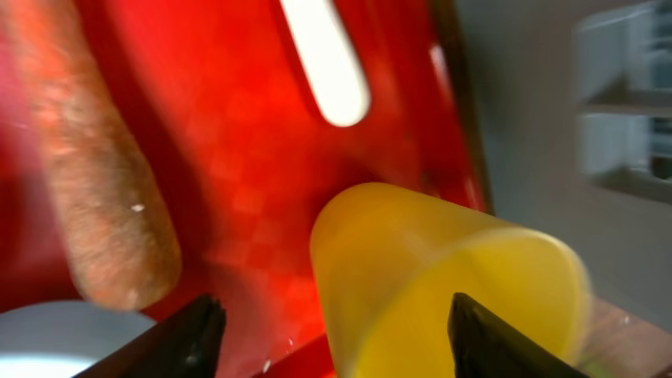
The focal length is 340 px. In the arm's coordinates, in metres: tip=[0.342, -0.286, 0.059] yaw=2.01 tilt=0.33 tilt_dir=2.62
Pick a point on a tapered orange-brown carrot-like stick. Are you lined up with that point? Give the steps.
Tapered orange-brown carrot-like stick: at (120, 240)
Going straight down, the gripper lands at: (333, 310)
Gap right in the image ≈ -0.063 m
Gap up in the image ≈ 0.011 m
Image right, in the arm's axes = (cos(yaw), sin(yaw)) = (cos(2.01), sin(2.01)) = (-0.425, 0.905)
Image up, in the arm's axes = (-sin(yaw), cos(yaw)) = (-0.905, -0.425)
Move = gap right × image right + gap up × image up = -0.063 × (-0.425, 0.905) + 0.011 × (-0.905, -0.425) = (0.017, -0.062) m
Target = tip + move = (0.342, -0.286) + (0.017, -0.062) = (0.359, -0.348) m
Distance to move = √(0.017² + (-0.062)²) = 0.064 m
Lined up (within 0.02 m)? 0.064 ≥ 0.02, so no
